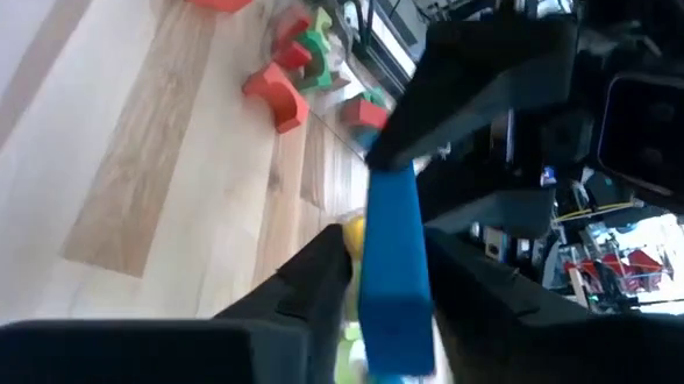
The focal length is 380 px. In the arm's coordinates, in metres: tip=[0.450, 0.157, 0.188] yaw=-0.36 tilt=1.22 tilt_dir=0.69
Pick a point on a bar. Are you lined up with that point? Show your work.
Bar: pixel (393, 244)
Going straight down, the gripper lands at: (92, 326)
Gap right in the picture ≈ -0.016 m (measured parallel to the ground, though from here the point appears right of the landing spot)
Gap up in the picture ≈ -0.010 m (measured parallel to the ground, though from here the point appears above the landing spot)
Picture right, in the arm's axes = (cos(yaw), sin(yaw)) = (cos(-0.36), sin(-0.36)) = (0.936, -0.352)
Picture up, in the arm's axes = (-sin(yaw), cos(yaw)) = (0.352, 0.936)
Move = gap right × picture right + gap up × picture up = -0.016 × (0.936, -0.352) + (-0.010) × (0.352, 0.936) = (-0.018, -0.004) m
Goal = tip + move = (0.450, 0.157) + (-0.018, -0.004) = (0.432, 0.153) m
Length of the move = √((-0.018)² + (-0.004)²) = 0.018 m
Lined up (within 0.02 m)? 0.018 < 0.02, so yes
